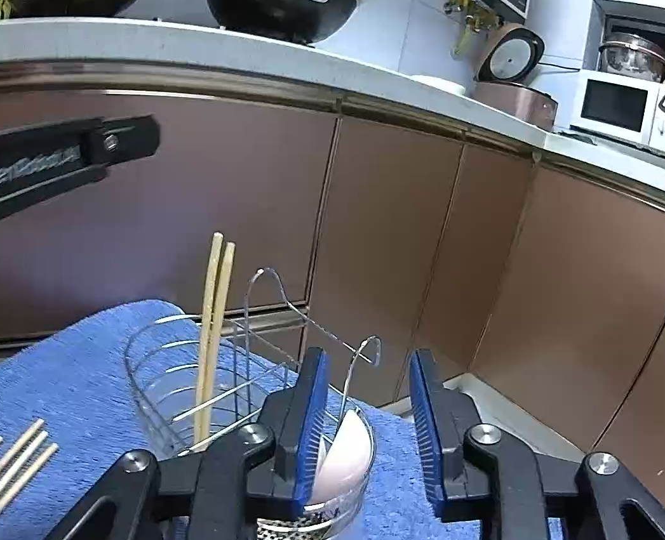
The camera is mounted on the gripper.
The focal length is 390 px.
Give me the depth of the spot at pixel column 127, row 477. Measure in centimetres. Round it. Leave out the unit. 7
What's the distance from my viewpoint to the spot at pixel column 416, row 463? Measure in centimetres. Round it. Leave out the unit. 31
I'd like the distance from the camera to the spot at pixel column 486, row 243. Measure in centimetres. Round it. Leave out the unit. 86
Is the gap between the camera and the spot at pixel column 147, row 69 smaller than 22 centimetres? No
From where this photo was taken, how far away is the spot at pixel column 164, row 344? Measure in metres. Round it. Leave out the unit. 0.40
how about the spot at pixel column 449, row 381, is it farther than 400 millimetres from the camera Yes
